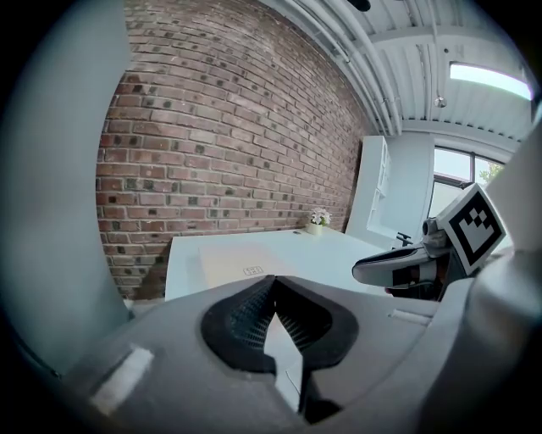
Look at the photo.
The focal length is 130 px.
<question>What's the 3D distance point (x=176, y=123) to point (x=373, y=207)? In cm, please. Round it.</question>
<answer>193 cm</answer>
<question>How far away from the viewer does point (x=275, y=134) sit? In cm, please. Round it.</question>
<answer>68 cm</answer>
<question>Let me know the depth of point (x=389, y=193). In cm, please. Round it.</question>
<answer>186 cm</answer>
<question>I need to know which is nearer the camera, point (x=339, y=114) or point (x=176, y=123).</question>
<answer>point (x=176, y=123)</answer>
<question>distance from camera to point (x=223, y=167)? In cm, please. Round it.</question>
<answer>57 cm</answer>
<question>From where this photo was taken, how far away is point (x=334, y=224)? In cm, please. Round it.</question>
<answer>139 cm</answer>
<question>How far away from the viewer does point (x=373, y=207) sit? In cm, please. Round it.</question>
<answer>133 cm</answer>
